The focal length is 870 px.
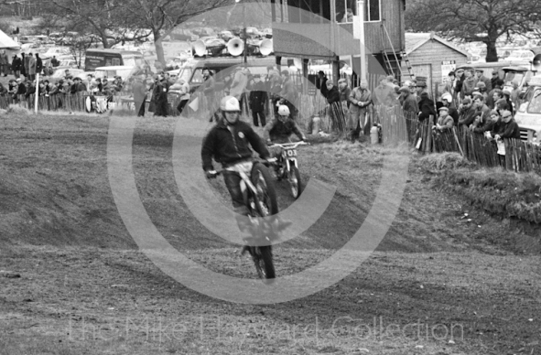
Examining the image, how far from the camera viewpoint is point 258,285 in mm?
11411

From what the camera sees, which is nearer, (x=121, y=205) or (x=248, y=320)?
(x=248, y=320)

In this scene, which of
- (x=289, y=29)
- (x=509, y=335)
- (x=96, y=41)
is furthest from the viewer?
(x=96, y=41)

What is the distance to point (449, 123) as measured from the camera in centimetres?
2162

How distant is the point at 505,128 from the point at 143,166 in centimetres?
838

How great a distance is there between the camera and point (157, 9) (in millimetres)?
55943

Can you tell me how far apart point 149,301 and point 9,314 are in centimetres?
171

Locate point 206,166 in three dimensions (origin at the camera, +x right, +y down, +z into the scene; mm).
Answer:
(-846, -151, 11431)

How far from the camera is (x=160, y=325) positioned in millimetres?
9431

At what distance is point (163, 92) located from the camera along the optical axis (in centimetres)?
2969

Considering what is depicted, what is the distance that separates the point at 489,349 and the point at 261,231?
330cm

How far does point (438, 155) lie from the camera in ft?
71.6

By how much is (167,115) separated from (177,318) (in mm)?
20643

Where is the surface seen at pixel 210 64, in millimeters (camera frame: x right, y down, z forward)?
(-2715, -5078, 38948)

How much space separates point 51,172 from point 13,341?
10743 millimetres

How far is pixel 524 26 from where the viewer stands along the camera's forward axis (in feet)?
185

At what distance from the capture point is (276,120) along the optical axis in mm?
18261

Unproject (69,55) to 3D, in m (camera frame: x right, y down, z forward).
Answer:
(-15.99, -9.70, 68.72)

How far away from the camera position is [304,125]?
27477 mm

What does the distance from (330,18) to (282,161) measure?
18.3 m

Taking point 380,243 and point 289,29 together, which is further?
point 289,29

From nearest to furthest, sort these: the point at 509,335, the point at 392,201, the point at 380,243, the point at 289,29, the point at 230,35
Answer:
the point at 509,335 < the point at 380,243 < the point at 392,201 < the point at 289,29 < the point at 230,35

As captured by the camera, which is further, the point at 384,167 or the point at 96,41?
the point at 96,41
